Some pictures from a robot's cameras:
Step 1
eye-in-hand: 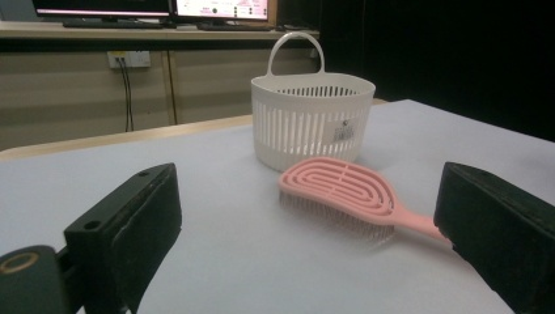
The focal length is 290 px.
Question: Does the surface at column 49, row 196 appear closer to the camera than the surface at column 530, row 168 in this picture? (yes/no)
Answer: yes

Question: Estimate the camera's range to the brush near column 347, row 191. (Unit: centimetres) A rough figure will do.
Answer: 27 centimeters

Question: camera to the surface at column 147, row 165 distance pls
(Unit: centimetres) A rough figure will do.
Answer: 35 centimeters

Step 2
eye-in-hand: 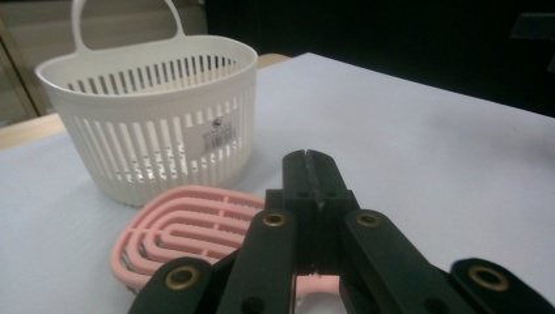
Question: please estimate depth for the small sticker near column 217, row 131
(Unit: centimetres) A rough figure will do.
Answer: 21 centimeters

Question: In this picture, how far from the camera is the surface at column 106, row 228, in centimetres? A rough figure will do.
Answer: 21 centimeters

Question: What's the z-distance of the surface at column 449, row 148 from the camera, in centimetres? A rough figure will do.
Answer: 33 centimeters

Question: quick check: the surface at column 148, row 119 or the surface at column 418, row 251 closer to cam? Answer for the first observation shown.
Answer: the surface at column 418, row 251

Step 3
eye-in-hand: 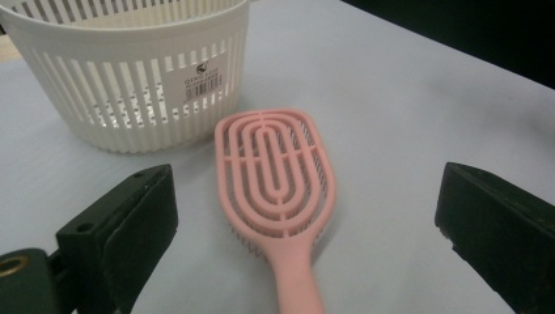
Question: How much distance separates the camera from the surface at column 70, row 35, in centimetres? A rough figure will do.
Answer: 14 centimeters

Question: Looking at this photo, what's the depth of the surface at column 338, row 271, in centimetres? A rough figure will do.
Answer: 18 centimeters

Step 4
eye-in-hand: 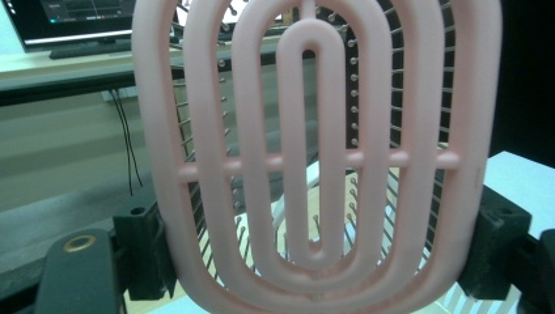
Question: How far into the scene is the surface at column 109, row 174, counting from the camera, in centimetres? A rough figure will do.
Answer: 121 centimeters

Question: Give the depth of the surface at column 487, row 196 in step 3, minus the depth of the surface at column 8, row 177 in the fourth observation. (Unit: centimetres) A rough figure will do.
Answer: -97 centimeters

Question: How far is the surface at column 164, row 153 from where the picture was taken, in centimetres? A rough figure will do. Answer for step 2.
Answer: 20 centimeters

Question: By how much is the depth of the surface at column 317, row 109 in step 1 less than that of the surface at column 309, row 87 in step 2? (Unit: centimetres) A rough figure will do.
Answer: 15 centimeters

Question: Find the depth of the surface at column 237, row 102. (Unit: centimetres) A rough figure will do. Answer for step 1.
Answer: 167 centimeters

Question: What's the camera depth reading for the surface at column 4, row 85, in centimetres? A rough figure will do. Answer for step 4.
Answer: 68 centimeters

